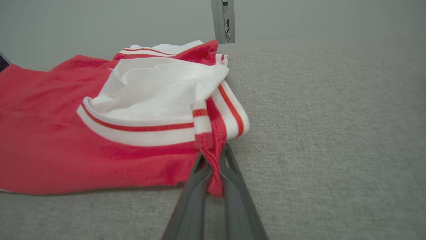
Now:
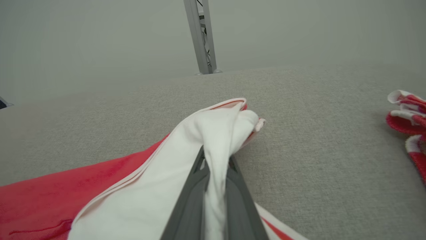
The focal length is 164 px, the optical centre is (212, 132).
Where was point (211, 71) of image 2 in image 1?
hidden
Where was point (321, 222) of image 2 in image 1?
[384, 184]
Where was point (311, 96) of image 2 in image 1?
[353, 60]
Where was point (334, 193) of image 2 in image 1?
[396, 154]
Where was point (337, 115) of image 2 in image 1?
[387, 78]
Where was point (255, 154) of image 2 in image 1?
[292, 110]
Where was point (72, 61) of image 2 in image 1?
[87, 33]
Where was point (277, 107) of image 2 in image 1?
[313, 68]
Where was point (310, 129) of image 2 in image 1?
[357, 89]
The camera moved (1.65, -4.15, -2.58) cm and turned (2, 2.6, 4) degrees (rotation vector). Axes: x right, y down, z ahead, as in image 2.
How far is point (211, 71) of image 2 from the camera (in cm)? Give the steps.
Same point in image 1: hidden, so can't triangulate
Depth ~ 62.9 cm
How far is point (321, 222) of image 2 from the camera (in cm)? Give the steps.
Same point in image 1: (384, 184)
Lens distortion: too large to triangulate
Depth ~ 12.2 cm
